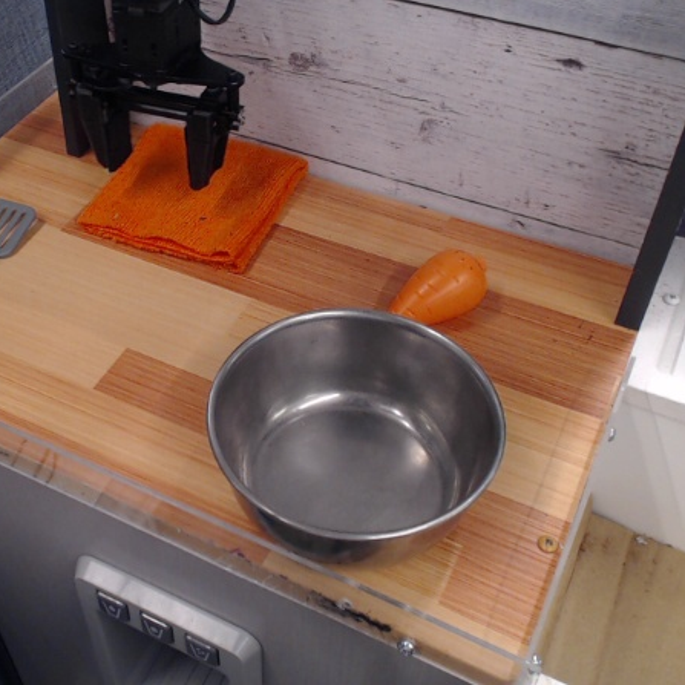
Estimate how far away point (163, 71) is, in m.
0.47
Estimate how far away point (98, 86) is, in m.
0.50
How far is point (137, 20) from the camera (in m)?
0.46
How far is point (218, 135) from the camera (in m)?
0.49
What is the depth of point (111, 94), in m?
0.51
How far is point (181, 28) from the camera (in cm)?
47.9
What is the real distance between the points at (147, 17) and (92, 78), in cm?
6.1
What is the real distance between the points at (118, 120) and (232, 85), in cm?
8.6
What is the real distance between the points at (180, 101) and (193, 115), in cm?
1.8
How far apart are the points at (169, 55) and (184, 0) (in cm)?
2.9
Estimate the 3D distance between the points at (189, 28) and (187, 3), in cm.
1.3
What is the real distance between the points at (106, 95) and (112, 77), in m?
0.01
